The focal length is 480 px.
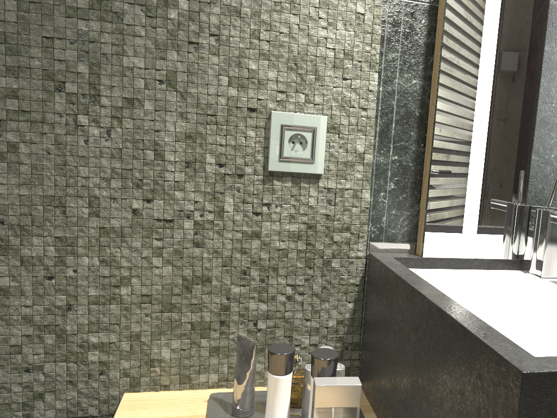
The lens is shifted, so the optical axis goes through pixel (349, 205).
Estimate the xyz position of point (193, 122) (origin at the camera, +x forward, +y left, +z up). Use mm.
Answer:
(993, 325, 173)

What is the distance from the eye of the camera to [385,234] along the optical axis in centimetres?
113

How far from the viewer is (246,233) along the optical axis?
1.05 m

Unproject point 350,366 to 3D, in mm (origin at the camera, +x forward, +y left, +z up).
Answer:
(1143, 0, -386)

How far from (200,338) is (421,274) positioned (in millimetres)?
512

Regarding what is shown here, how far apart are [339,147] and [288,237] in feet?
0.77

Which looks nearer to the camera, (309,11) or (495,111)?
(309,11)

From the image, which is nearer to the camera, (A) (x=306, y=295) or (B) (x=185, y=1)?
(B) (x=185, y=1)

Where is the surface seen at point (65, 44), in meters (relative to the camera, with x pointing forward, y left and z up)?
(0.92, 0.55, 0.31)

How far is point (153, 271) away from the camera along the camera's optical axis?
39.8 inches

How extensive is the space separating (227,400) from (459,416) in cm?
56

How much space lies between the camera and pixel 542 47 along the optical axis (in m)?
1.11

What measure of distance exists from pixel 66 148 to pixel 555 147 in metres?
1.08

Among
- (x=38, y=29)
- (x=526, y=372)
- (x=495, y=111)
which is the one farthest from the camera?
(x=495, y=111)

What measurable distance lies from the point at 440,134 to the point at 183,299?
0.68 metres

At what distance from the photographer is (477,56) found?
1.08m

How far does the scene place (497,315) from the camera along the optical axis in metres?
1.03

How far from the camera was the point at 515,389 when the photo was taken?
21.2 inches

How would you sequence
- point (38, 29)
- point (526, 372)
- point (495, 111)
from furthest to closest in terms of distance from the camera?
point (495, 111)
point (38, 29)
point (526, 372)

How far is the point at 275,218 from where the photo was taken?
1.06 meters

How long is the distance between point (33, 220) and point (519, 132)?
1067 mm

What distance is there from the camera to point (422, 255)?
1107 mm

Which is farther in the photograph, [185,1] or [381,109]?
[381,109]
